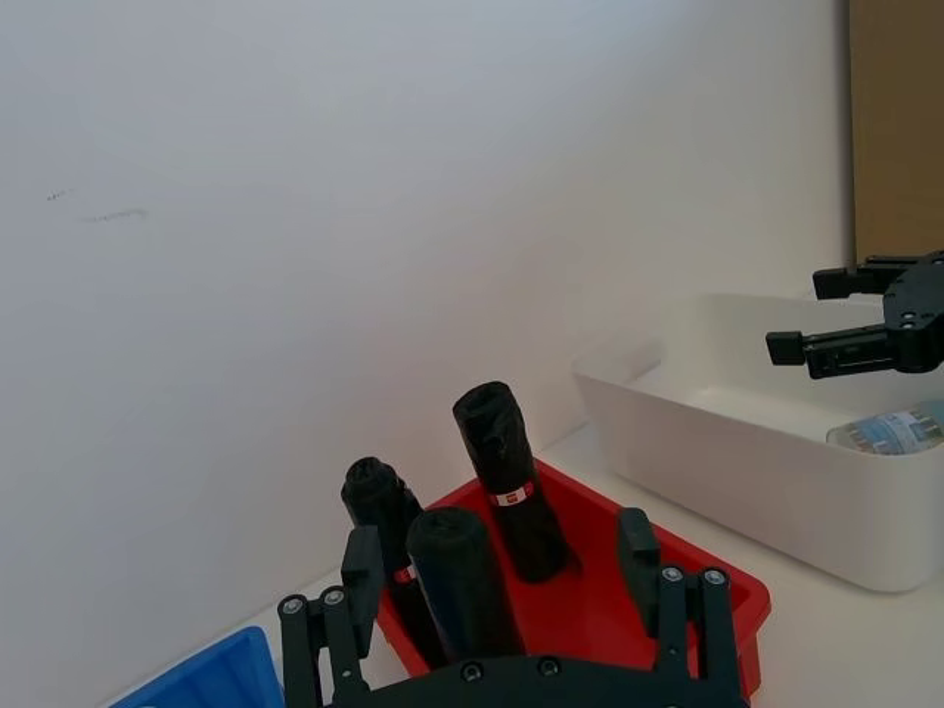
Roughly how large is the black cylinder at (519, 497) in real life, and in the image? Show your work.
Real size ~ 16.0 cm
Opposite edges: (477, 386), (549, 577)
Size in the image = sqrt((549 - 477)**2 + (577 - 386)**2) = 204 px
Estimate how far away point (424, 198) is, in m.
0.52
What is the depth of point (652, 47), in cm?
61.4
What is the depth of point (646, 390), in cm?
60.2
